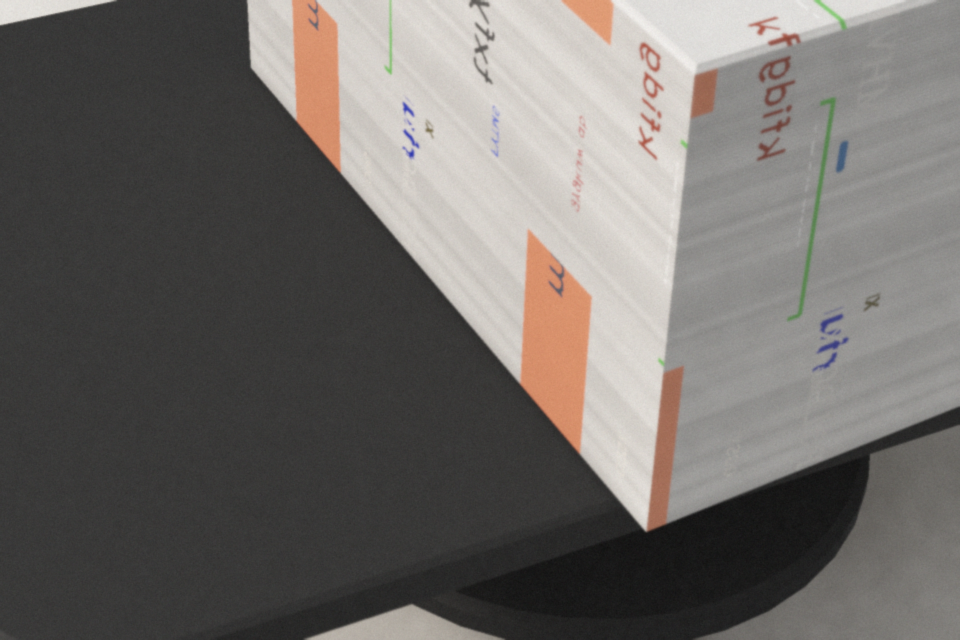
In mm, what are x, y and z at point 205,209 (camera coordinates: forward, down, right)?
(353, -18, -45)

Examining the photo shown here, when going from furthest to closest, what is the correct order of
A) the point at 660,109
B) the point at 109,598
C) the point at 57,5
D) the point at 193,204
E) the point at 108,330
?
the point at 57,5 > the point at 193,204 > the point at 108,330 > the point at 109,598 > the point at 660,109

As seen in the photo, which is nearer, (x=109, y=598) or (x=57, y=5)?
(x=109, y=598)

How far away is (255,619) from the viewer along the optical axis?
28.5 cm

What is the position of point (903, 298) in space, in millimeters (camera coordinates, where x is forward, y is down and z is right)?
(296, -3, 59)

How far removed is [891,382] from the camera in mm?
306

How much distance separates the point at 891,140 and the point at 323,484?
9.3 centimetres

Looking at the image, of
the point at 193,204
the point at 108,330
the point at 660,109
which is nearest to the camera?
the point at 660,109

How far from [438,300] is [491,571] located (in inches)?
2.12

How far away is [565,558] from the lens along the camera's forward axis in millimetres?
380

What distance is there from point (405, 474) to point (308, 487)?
0.014 m

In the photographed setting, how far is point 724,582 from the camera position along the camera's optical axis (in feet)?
1.237

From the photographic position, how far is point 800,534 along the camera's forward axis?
38.6 cm

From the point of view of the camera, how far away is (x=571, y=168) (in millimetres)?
284

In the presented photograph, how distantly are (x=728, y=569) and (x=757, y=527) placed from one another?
1.2 centimetres

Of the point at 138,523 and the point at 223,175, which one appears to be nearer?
the point at 138,523

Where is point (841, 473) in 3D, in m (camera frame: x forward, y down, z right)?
(0.399, 0.029, 0.068)

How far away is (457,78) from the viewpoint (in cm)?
30.7

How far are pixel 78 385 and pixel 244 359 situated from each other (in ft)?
0.082

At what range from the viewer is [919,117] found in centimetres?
27.4

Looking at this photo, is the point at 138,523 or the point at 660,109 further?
the point at 138,523

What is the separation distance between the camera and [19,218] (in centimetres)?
35.0

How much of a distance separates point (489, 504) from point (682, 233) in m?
0.058
